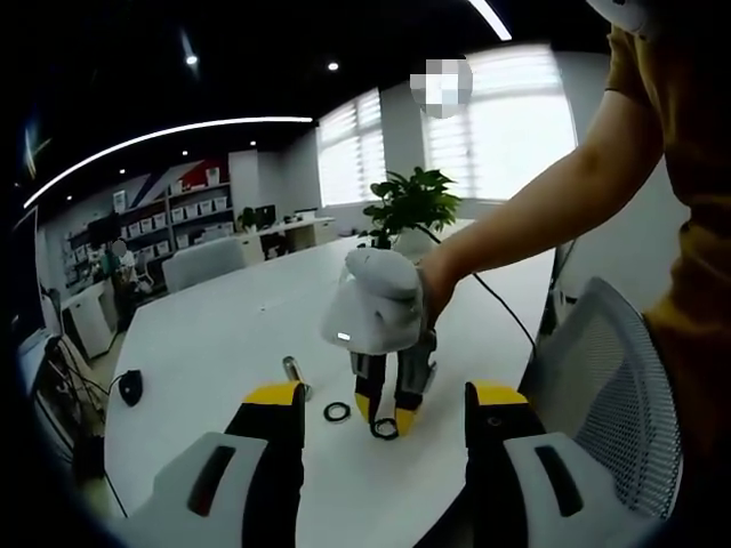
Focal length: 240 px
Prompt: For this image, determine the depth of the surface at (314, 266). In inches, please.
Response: 37.6 in

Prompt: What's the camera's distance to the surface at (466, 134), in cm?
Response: 206.5 cm

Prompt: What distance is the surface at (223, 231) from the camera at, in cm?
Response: 337.9 cm

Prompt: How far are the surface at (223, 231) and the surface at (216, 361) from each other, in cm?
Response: 388.3 cm

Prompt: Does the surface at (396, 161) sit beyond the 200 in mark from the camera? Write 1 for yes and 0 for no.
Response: 0

